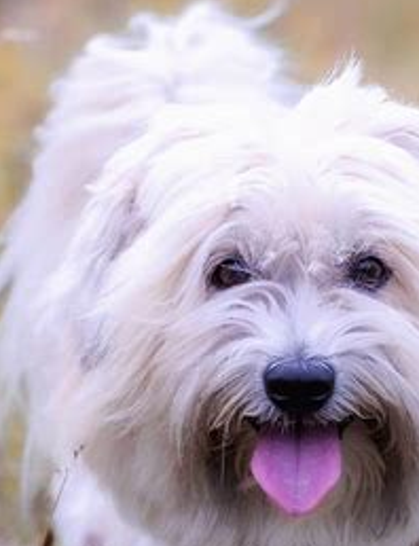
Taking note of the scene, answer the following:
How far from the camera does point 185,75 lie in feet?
14.5

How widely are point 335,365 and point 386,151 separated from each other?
1.42 feet

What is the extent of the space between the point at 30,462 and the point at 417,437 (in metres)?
1.32

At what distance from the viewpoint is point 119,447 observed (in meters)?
3.62

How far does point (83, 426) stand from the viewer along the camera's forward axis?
3621mm

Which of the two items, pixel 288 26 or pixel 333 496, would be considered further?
pixel 288 26

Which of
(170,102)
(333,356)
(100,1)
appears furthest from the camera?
(100,1)

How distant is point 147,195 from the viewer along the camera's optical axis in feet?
12.0

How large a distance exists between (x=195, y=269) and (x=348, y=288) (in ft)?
0.87

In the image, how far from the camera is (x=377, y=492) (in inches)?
139

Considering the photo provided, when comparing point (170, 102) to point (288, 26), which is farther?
point (288, 26)

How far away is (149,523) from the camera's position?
364 cm

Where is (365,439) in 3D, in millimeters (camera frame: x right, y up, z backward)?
(267, -285, -3465)

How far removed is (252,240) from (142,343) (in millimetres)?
263

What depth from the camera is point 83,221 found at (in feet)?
12.7

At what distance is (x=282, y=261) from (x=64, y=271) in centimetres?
59

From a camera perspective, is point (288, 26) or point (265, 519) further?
point (288, 26)

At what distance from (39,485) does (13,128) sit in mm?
2983

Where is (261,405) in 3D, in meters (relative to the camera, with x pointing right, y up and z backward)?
(0.09, -0.22, -3.34)

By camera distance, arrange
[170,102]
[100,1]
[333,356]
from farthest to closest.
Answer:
[100,1] → [170,102] → [333,356]

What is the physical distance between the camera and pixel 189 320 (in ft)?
11.3

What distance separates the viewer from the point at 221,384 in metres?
3.36

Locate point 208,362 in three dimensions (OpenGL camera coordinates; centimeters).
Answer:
(0, -15, -338)
